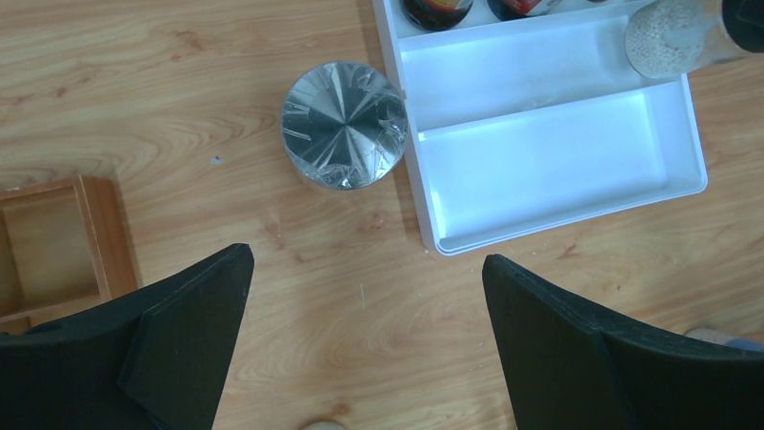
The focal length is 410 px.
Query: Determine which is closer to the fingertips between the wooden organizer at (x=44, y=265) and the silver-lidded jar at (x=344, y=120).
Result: silver-lidded jar
